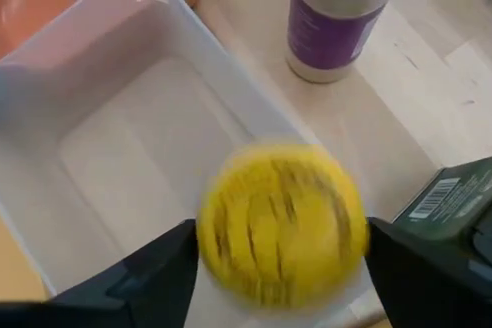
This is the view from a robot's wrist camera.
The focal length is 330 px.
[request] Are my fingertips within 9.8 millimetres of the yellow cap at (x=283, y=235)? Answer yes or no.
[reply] no
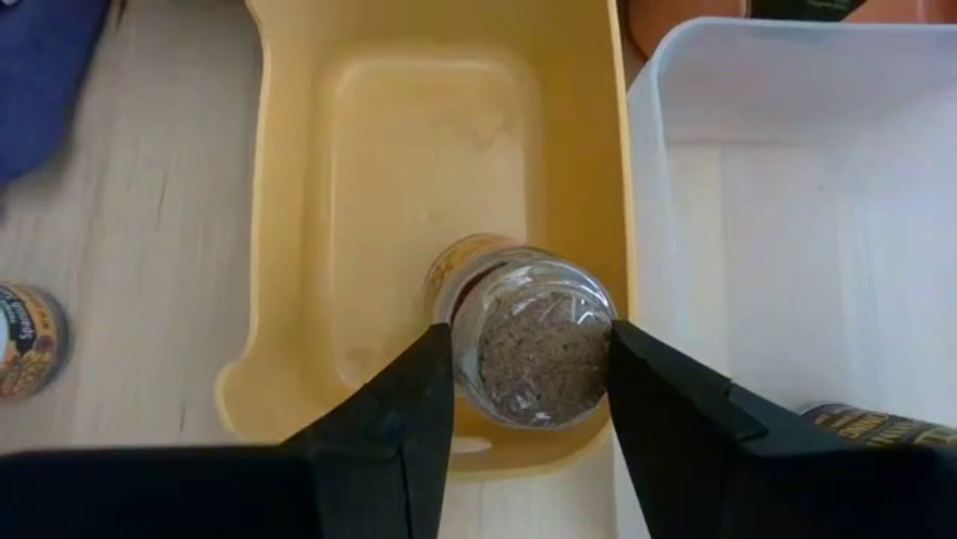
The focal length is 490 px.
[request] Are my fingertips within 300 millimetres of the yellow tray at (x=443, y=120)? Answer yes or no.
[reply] yes
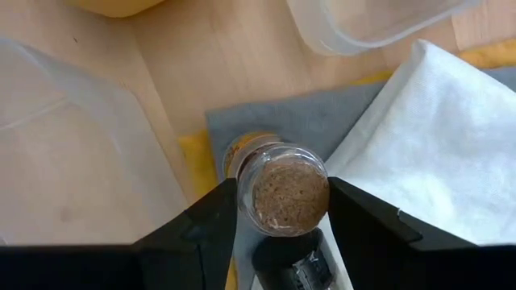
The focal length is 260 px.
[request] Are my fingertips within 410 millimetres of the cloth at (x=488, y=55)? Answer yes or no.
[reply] yes
